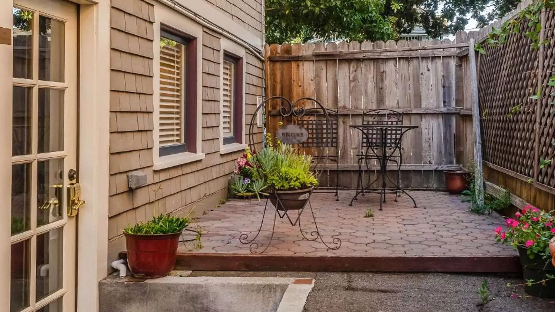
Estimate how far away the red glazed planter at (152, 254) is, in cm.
359.6
